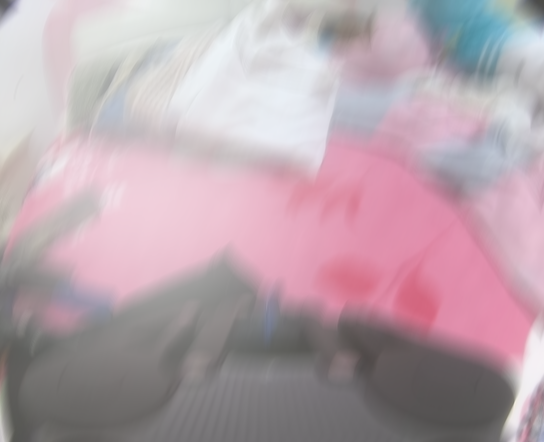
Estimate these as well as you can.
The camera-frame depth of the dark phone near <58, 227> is 251 mm.
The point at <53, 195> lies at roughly 315 mm from the camera.
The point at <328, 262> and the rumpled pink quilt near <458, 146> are 303 mm apart.
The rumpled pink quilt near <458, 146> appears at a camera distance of 301 mm.
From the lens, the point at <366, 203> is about 289 mm away.
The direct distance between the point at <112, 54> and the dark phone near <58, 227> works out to 791 mm.
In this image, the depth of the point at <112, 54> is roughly 611 mm.
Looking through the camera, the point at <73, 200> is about 293 mm away.
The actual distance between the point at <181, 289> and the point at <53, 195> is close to 347 mm.
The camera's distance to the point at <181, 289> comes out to 191 mm.
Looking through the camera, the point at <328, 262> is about 226 mm away.
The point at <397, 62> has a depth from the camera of 485 mm.
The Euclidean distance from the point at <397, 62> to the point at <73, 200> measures 756 mm.
